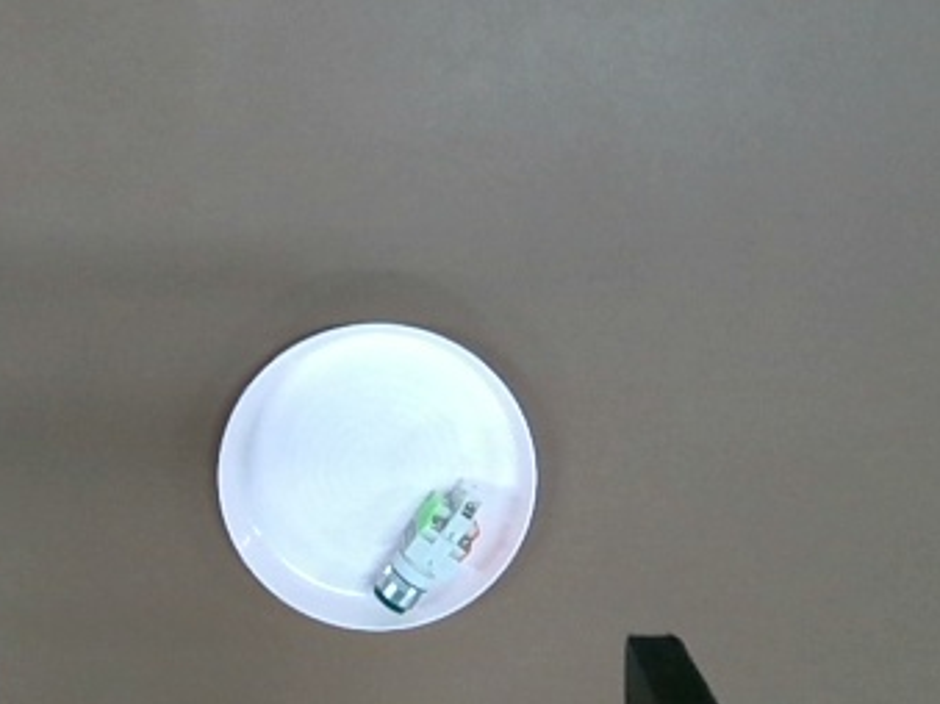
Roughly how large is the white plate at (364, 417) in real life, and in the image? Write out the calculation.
Real size ≈ 18.4 cm
Edges: (220, 478), (536, 478)
Size in pixels = 536 - 220 = 316 px
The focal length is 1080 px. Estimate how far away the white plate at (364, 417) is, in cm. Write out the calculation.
Distance from the camera = focal length * real size / size in pixels = 1080 * 18.4 / 316 = 62.9 cm
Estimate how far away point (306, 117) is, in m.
0.608
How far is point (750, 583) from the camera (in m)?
0.643
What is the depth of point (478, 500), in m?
0.627
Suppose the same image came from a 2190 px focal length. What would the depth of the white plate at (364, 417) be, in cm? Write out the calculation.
Distance from the camera = focal length * real size / size in pixels = 2190 * 18.4 / 316 = 127.5 cm
